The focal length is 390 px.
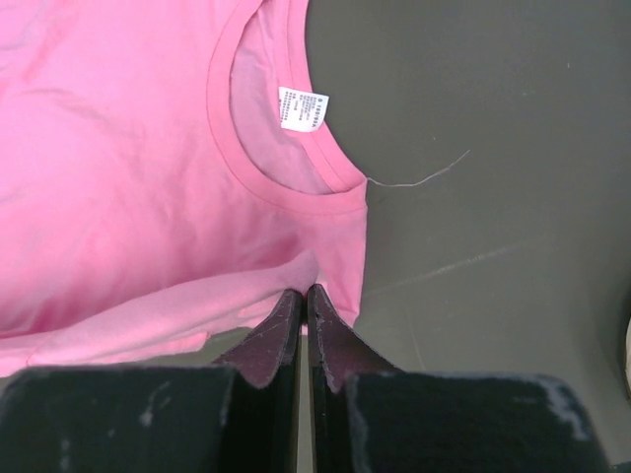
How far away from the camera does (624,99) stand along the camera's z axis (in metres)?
0.279

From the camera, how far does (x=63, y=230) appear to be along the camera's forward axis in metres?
0.324

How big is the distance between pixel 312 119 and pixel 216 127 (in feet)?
0.253

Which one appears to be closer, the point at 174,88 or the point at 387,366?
the point at 387,366

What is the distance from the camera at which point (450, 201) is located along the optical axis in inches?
11.62

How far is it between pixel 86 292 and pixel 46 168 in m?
0.111

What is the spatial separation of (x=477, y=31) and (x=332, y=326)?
285mm

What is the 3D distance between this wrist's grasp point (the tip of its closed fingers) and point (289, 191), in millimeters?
161

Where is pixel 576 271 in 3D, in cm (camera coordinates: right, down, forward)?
(19.6, 2.4, 28.7)

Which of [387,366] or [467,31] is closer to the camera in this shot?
[387,366]

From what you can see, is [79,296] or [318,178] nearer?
[318,178]

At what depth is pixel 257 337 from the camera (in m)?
0.093

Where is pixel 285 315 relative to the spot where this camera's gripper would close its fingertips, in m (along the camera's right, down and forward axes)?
(-0.005, 0.001, -0.041)

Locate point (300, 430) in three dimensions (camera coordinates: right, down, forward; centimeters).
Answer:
(-0.4, 4.5, 9.2)

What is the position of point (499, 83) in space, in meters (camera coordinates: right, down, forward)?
(0.138, -0.118, 0.288)

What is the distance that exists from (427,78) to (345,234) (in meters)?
0.134

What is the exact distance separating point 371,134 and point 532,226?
0.141 m

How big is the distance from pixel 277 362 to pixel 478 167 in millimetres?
264

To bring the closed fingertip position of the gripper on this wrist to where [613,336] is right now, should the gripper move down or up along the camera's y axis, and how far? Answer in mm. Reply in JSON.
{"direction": "down", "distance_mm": 52}

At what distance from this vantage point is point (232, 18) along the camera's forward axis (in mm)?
302

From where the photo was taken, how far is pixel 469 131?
0.291 m

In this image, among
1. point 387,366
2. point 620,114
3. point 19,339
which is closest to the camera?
point 387,366

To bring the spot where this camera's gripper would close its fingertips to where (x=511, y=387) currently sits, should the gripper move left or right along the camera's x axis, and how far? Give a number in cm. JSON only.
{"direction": "right", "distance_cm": 2.1}

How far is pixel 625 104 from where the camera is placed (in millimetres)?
279

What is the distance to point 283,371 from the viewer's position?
0.072 meters

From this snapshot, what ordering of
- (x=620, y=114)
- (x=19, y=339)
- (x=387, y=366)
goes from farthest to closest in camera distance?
(x=19, y=339) > (x=620, y=114) > (x=387, y=366)

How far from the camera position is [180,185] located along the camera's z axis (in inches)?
12.28
